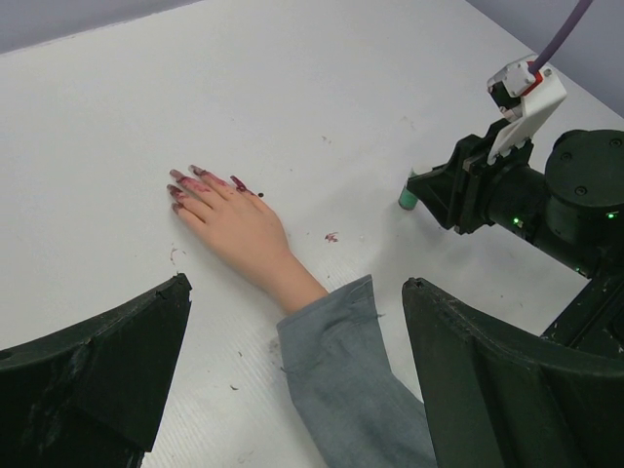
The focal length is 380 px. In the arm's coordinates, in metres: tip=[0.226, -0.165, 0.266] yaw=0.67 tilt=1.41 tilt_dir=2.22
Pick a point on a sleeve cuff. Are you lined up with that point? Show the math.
Sleeve cuff: pixel (351, 331)
Where the gripper would land if lowered straight down: (271, 390)
Gap right in the image ≈ 0.069 m
Gap up in the image ≈ 0.046 m
Image right, in the arm's axes = (cos(yaw), sin(yaw)) = (cos(0.67), sin(0.67)) = (0.784, 0.621)
Image up, in the arm's axes = (-sin(yaw), cos(yaw)) = (-0.621, 0.784)
Move = gap right * image right + gap up * image up = 0.069 * (0.784, 0.621) + 0.046 * (-0.621, 0.784) = (0.026, 0.079) m
Target = tip + move = (0.226, -0.165) + (0.026, 0.079) = (0.252, -0.086) m
Length of the move = sqrt(0.026^2 + 0.079^2) = 0.083 m
Lined up (within 0.02 m)? 0.083 >= 0.02, so no
